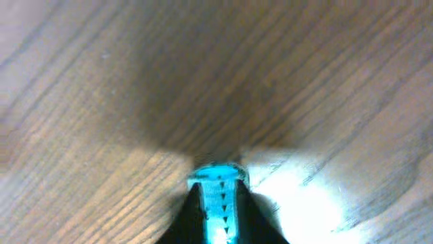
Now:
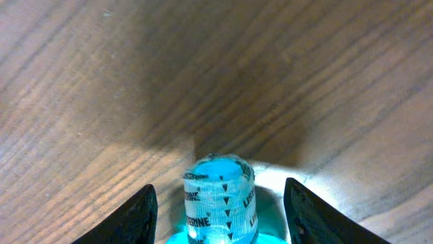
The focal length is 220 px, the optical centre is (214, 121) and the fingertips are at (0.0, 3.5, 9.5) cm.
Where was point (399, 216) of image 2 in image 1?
[387, 220]
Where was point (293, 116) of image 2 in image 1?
[279, 135]
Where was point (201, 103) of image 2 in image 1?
[195, 128]
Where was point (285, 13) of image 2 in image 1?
[262, 44]
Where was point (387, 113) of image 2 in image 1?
[362, 126]
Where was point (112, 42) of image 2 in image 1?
[112, 79]
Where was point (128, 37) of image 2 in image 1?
[126, 74]
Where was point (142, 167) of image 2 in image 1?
[145, 190]
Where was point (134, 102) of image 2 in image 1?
[134, 131]
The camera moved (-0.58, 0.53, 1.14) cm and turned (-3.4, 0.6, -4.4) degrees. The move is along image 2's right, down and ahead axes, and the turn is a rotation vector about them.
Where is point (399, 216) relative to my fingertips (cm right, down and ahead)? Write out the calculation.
Same point in image 1: (387, 220)
Lens distortion: small
Without the rotation = (387, 220) rotated by (3.4, -0.6, 4.4) degrees = (372, 216)
Disparity in x = 372 − 399 = -27 px
Pixels from centre = 372 − 214 = 158 px
Depth = (focal length × move right − pixels from centre × move ahead) / disparity = (220 × (-0.58) − 158 × 1.14) / (-27) = (-127.6 − 180.12) / (-27) = -307.72 / (-27) = 11.4 cm
Right of the camera = (x − centre x) × depth / focal length = (399 − 214) × 11.4 / 220 = 9.6 cm
Down from the camera = (y − centre y) × depth / focal length = (216 − 121) × 11.4 / 220 = 4.9 cm
Offset = (right, down, depth) − fingertips = (9.6, 4.9, 11.4) − (0.0, 3.5, 9.5) = (9.6, 1.4, 1.9) cm
Would closing now pinch that exact spot? no
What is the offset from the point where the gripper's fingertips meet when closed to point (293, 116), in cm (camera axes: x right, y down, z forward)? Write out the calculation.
Same point in image 1: (279, 135)
Lens distortion: small
Without the rotation = (279, 135) rotated by (3.4, -0.6, 4.4) degrees = (276, 127)
Disparity in x = 276 − 293 = -17 px
Pixels from centre = 276 − 214 = 62 px
Depth = (focal length × move right − pixels from centre × move ahead) / disparity = (220 × (-0.58) − 62 × 1.14) / (-17) = (-127.6 − 70.68) / (-17) = -198.28 / (-17) = 11.7 cm
Right of the camera = (x − centre x) × depth / focal length = (293 − 214) × 11.7 / 220 = 4.2 cm
Down from the camera = (y − centre y) × depth / focal length = (116 − 121) × 11.7 / 220 = -0.3 cm
Offset = (right, down, depth) − fingertips = (4.2, -0.3, 11.7) − (0.0, 3.5, 9.5) = (4.2, -3.8, 2.2) cm
Would closing now pinch that exact spot? no
